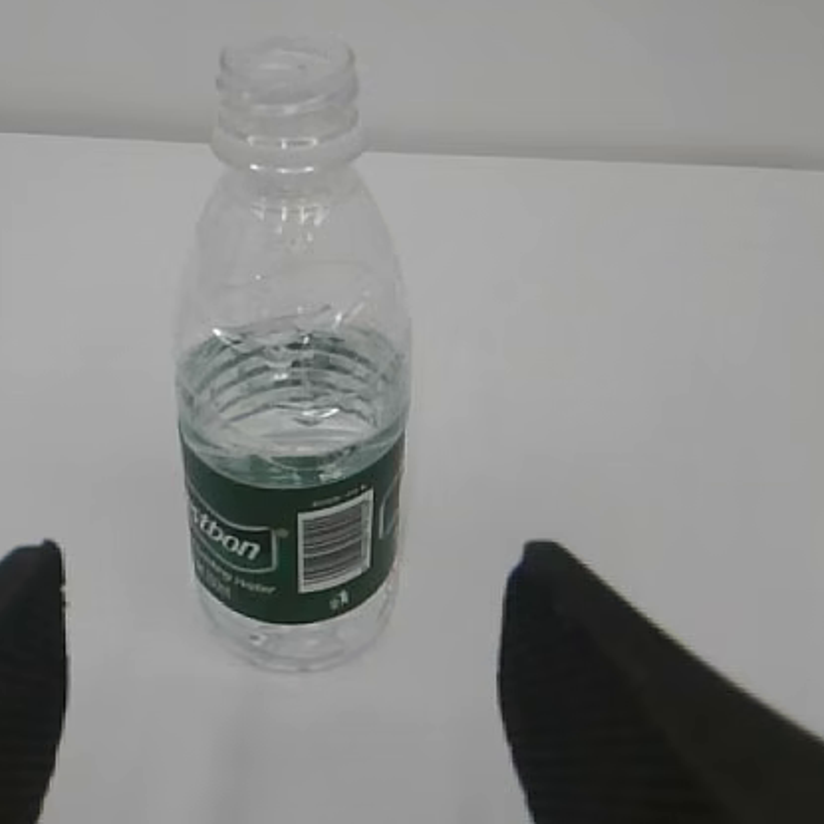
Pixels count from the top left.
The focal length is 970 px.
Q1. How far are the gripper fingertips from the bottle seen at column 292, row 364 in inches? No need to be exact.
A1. From the fingertips, the distance to the bottle seen at column 292, row 364 comes to 4in.

